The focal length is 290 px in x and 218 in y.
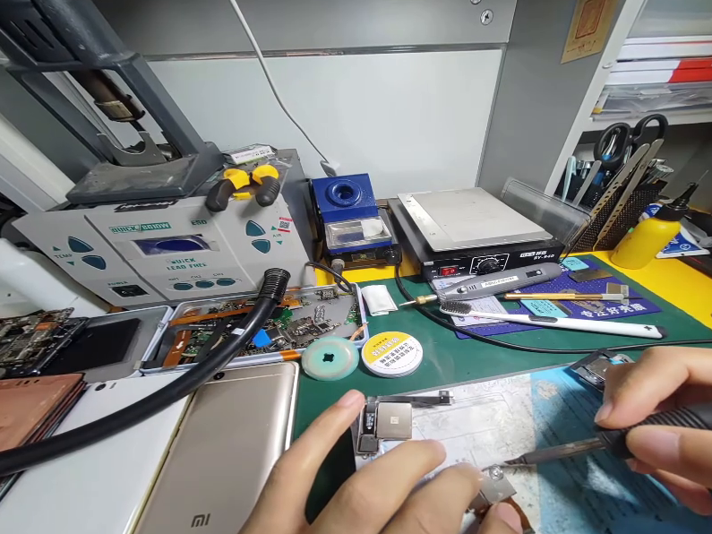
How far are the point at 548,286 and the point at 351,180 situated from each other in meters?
0.269

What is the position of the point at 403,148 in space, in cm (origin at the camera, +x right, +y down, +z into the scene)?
(11.1, -34.3, 65.9)

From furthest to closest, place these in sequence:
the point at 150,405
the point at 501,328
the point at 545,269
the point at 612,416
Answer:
1. the point at 545,269
2. the point at 501,328
3. the point at 150,405
4. the point at 612,416

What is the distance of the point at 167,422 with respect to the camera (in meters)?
0.198

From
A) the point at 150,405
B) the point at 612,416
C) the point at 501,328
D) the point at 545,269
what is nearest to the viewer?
the point at 612,416

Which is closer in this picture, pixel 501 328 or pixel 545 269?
pixel 501 328

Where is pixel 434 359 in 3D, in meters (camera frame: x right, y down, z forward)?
(0.066, 0.102, 0.223)

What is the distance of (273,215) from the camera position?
0.249m

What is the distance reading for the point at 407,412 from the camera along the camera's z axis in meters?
0.148

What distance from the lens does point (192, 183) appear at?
0.863ft

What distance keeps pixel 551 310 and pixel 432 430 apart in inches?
7.39

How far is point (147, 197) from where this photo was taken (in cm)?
24.8

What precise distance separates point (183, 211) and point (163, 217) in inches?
0.64

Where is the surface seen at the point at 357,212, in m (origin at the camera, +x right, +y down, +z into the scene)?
(0.006, -0.086, 0.361)

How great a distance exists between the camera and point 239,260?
0.274 meters

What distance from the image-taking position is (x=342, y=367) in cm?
21.9

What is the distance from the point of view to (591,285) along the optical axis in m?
0.271

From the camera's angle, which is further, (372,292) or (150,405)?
(372,292)

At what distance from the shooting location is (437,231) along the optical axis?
31.4 centimetres

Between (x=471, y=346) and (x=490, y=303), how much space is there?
0.066 metres

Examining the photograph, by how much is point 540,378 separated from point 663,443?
0.273ft

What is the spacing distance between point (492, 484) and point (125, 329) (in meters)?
0.333
